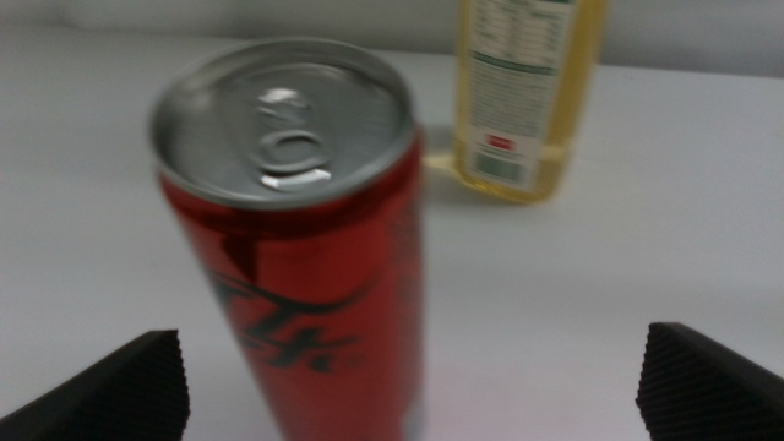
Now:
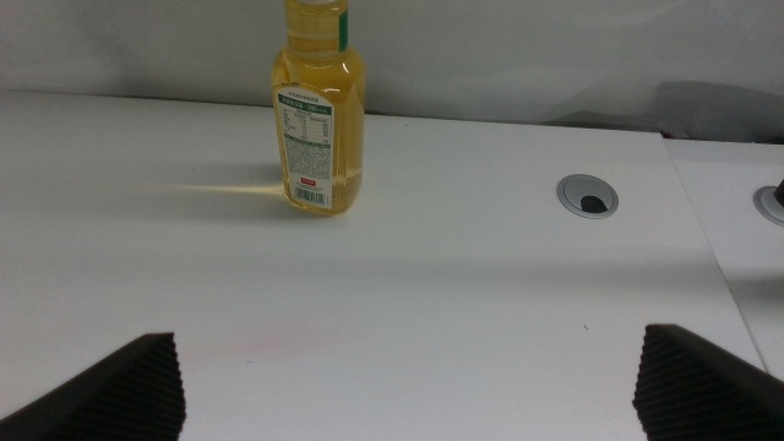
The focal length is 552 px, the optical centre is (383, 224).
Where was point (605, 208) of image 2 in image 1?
out of view
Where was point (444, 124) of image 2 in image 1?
[688, 78]
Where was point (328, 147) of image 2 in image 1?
[551, 74]
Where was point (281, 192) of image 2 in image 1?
[446, 166]
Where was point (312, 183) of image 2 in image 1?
[508, 144]
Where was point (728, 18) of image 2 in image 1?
out of view
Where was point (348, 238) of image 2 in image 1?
[560, 239]
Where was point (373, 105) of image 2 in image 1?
hidden
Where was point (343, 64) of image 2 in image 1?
out of view
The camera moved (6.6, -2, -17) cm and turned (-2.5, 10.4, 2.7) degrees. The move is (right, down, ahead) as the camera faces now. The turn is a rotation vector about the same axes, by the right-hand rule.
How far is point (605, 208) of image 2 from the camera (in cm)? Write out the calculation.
Match in image 1: out of view, so can't triangulate
Estimated depth: about 50.2 cm
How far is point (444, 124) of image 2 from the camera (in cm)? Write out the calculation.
Match in image 1: (688, 78)
Lens distortion: small
Corrected for the turn = (688, 78) rotated by (2.5, -10.4, -2.7) degrees = (564, 53)
Shift in x = 564 - 444 = 120 px
Pixels from centre = 564 - 383 = 181 px
Depth = (focal length * move right - pixels from centre * move ahead) / shift = (552 * 6.6 - 181 * (-17)) / 120 = (3643.2 - (-3077)) / 120 = 6720.2 / 120 = 56.0 cm
